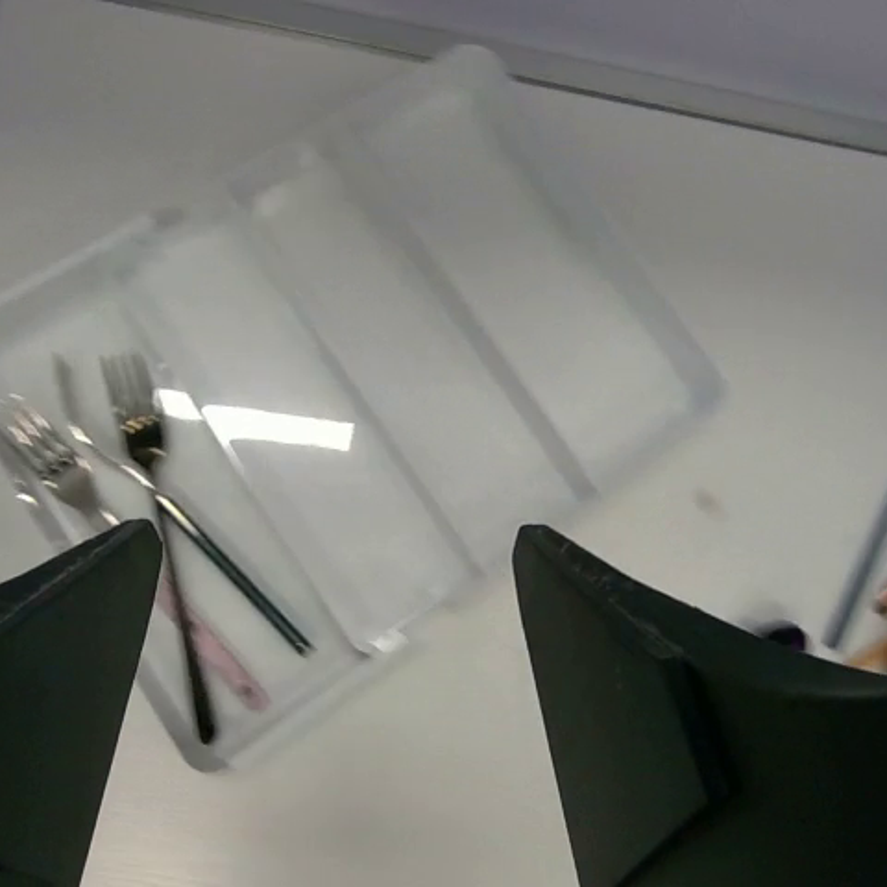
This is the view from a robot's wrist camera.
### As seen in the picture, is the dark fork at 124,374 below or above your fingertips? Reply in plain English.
The dark fork at 124,374 appears above the fingertips in the picture.

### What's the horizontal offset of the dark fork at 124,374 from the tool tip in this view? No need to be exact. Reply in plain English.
Probably 13 centimeters left.

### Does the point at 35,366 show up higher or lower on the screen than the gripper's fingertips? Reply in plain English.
In the image, the point at 35,366 appears higher than the gripper's fingertips.

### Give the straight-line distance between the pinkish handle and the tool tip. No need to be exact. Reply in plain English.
Around 27 centimeters to the pinkish handle.

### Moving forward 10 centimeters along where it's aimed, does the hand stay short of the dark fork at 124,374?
Yes

